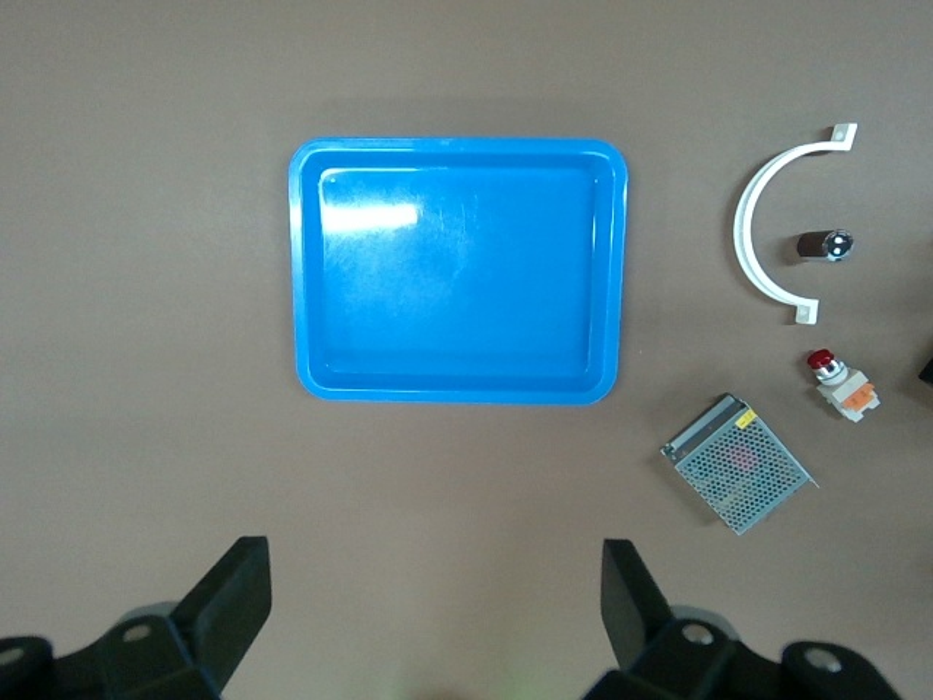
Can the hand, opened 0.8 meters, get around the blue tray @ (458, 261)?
Yes.
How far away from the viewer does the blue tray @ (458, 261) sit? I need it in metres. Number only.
0.596
